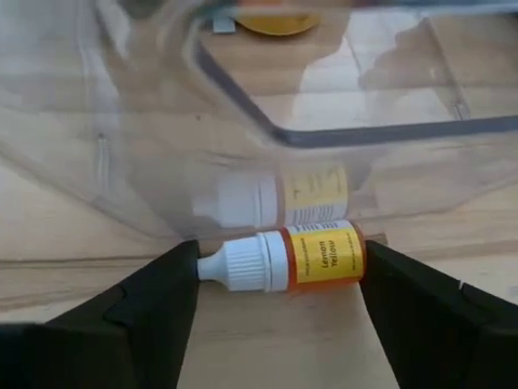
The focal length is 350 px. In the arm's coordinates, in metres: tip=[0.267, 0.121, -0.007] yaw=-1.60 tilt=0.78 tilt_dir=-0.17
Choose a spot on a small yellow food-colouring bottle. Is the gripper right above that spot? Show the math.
Small yellow food-colouring bottle: pixel (305, 259)
Going straight down, the gripper lands at: (281, 258)
Offset right in the picture ~ 0.004 m
Offset up in the picture ~ -0.003 m
Picture right, in the arm's axes = (cos(yaw), sin(yaw)) = (cos(-1.60), sin(-1.60)) = (-0.029, -1.000)
Picture up, in the arm's axes = (-sin(yaw), cos(yaw)) = (1.000, -0.029)
Move = offset right * picture right + offset up * picture up = 0.004 * (-0.029, -1.000) + (-0.003) * (1.000, -0.029) = (-0.003, -0.004) m
New position = tip + move = (0.267, 0.121) + (-0.003, -0.004) = (0.264, 0.117) m
Distance to move = sqrt((-0.003)**2 + (-0.004)**2) = 0.005 m
Lined up (within 0.02 m)? 0.005 < 0.02, so yes
